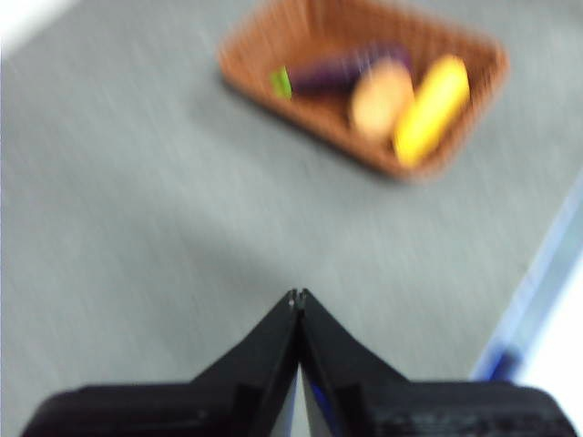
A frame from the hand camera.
**Question:** Estimate how far from the lens the eggplant at (342, 68) is. Answer in metres.
**Answer:** 0.494

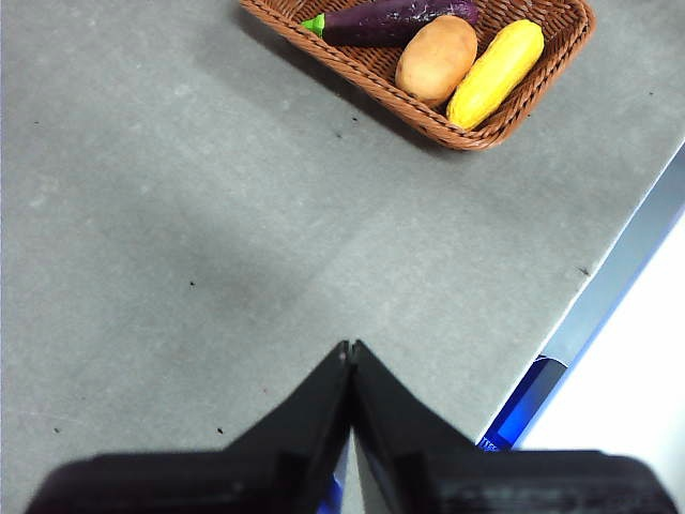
**Question:** Estimate how far from the lens the potato at (437, 59) is. Answer in metres.
**Answer:** 0.425

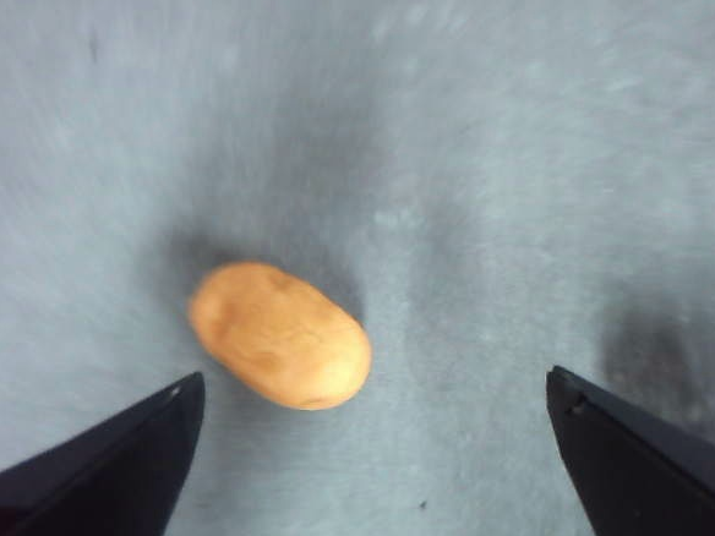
**Question:** Estimate how far from the lens the potato at (284, 335) is. Answer in metres.
**Answer:** 0.265

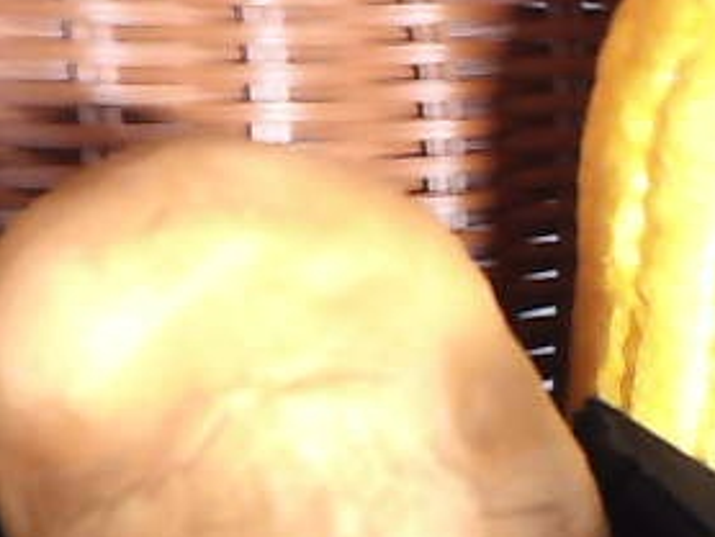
**Question:** Estimate how far from the lens the potato at (286, 489) is. Answer in metres.
**Answer:** 0.095

